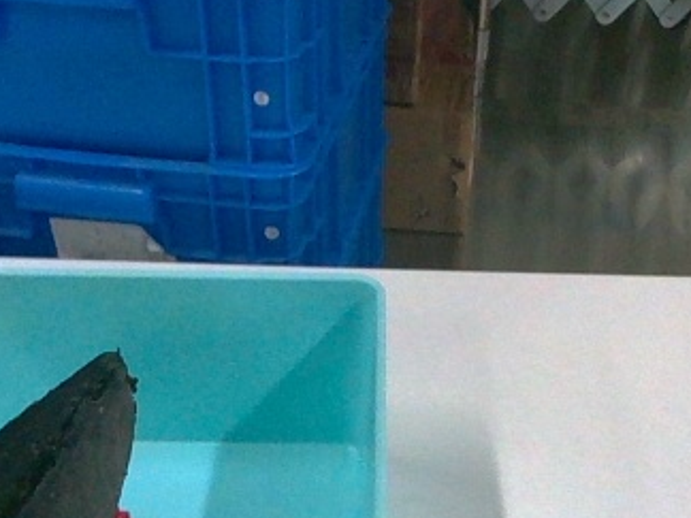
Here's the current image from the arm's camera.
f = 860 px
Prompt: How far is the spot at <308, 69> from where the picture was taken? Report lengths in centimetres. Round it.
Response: 59 cm or so.

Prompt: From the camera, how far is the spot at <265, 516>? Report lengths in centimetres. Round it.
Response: I'd say 41 cm.

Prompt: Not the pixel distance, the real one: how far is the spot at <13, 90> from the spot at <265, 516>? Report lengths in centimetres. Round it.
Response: It comes to 37 cm.

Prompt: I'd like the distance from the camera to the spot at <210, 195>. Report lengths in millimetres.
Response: I'd estimate 617 mm.

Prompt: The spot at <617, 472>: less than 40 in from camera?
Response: Yes.

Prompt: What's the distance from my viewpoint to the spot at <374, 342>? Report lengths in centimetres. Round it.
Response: The depth is 36 cm.

